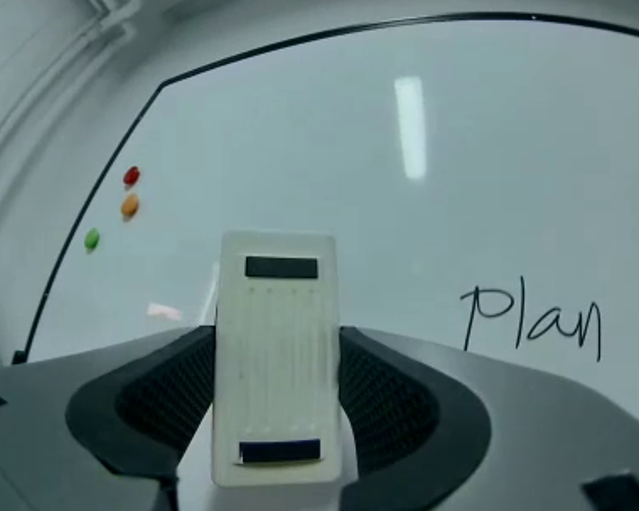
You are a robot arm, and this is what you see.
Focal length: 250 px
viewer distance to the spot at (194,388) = 7.9 centimeters.
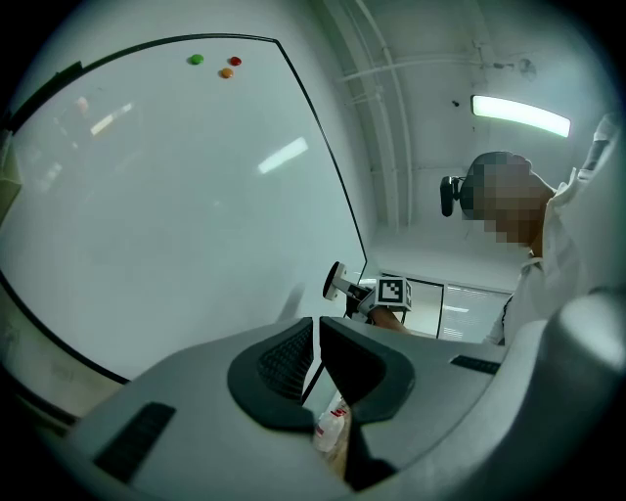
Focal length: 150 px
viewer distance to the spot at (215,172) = 23.6 centimeters.
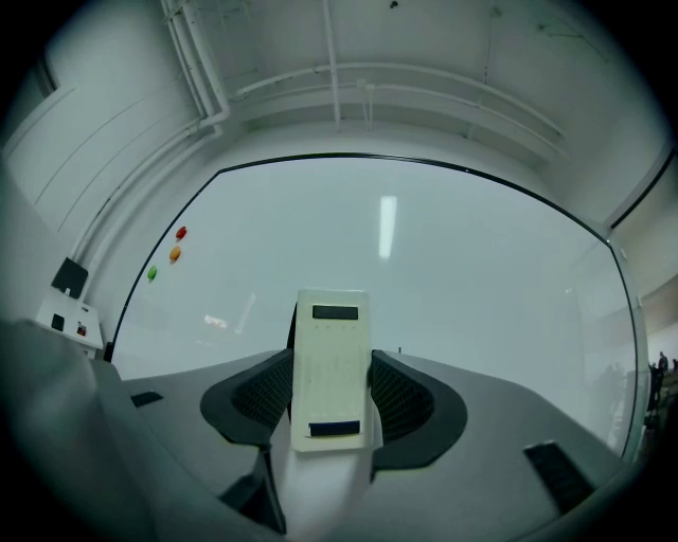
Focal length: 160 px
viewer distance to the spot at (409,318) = 12.7 centimeters.
